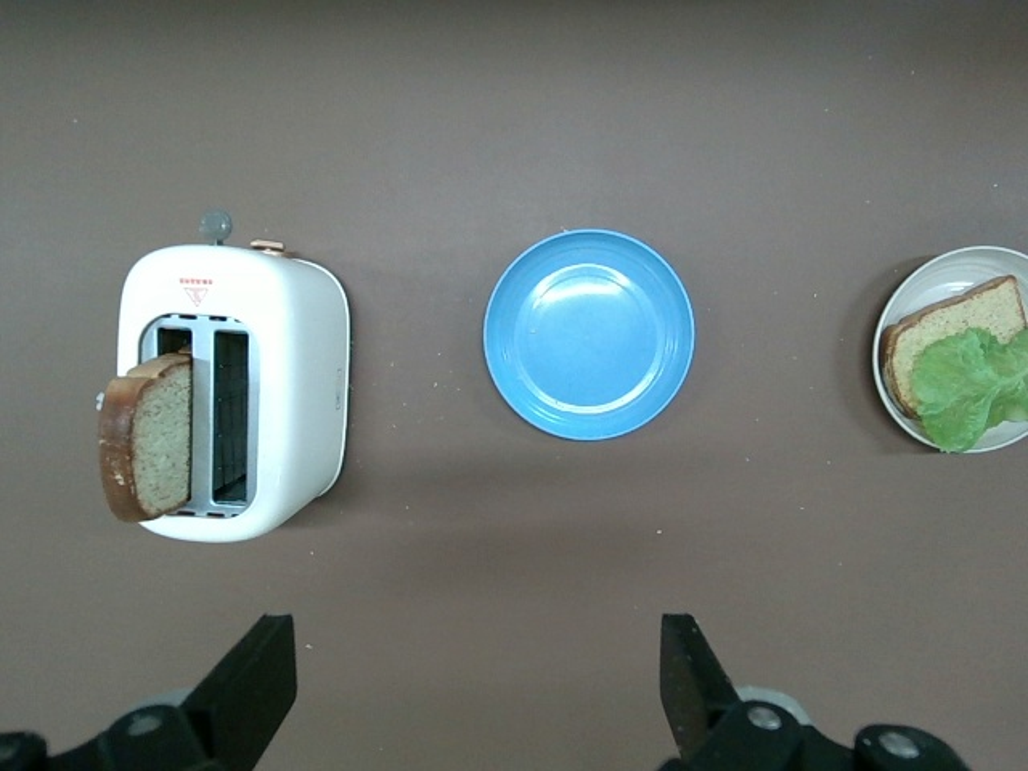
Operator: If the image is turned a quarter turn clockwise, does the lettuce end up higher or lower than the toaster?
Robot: Lower.
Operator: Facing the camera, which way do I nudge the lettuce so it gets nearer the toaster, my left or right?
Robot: Right.
